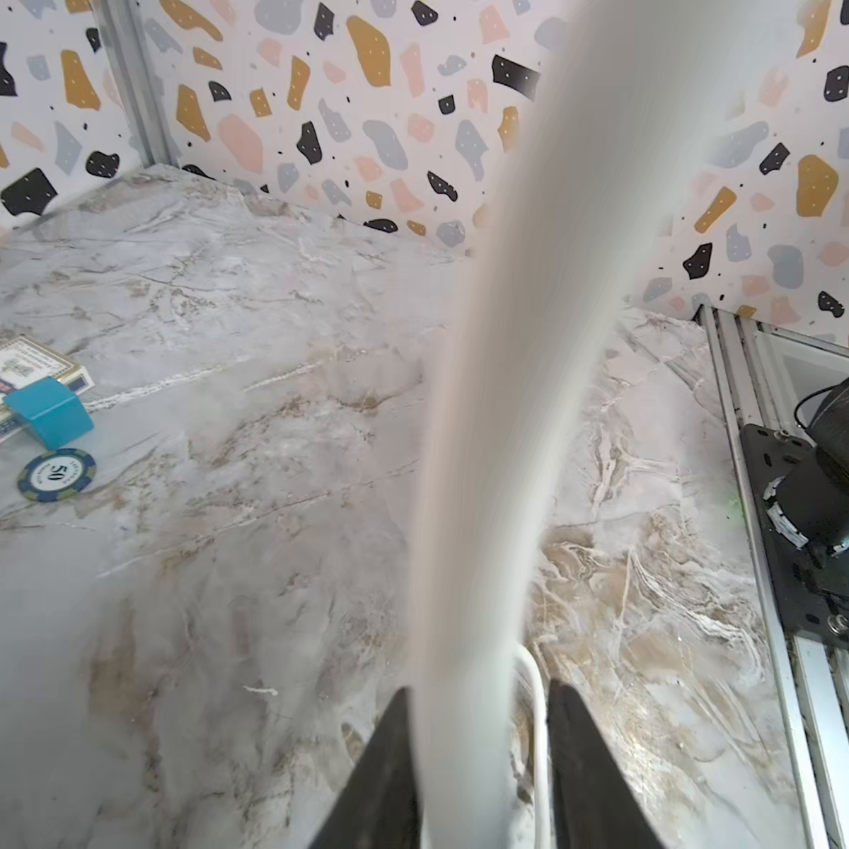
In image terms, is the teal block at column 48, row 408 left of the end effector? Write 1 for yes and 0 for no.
1
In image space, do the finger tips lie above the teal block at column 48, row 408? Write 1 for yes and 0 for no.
0.
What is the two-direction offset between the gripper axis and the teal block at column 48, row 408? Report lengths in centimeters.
Left: 28.3 cm, down: 3.2 cm.
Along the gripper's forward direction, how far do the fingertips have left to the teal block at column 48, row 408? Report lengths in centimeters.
Roughly 21.9 cm.
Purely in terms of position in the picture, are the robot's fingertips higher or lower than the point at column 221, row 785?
Higher.
